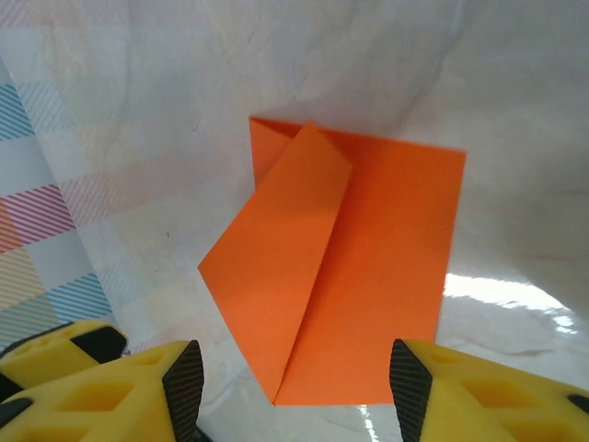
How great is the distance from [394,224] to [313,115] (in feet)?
0.159

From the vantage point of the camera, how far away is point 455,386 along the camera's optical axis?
2.61 inches

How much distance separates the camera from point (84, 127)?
352mm

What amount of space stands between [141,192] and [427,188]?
25.1 cm

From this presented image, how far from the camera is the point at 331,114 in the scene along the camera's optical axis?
125 mm

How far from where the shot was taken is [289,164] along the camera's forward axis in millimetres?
134

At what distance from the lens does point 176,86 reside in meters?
0.194

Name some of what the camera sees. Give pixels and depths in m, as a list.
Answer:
- layered paper (340,267): 0.147 m

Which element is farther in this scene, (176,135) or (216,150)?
(176,135)

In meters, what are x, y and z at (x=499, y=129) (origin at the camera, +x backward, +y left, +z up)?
(-0.088, -0.052, 0.023)

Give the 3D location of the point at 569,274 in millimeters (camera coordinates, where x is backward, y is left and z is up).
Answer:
(-89, -69, -13)

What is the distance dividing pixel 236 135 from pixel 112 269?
40.7 cm

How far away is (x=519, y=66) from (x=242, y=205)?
0.135 m

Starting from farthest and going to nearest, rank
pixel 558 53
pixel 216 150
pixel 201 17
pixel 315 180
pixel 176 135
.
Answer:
pixel 176 135 → pixel 216 150 → pixel 201 17 → pixel 315 180 → pixel 558 53

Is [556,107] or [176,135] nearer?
[556,107]

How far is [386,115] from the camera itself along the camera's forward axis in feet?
0.359

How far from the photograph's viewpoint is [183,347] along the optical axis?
84 millimetres

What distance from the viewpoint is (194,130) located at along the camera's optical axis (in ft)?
0.646
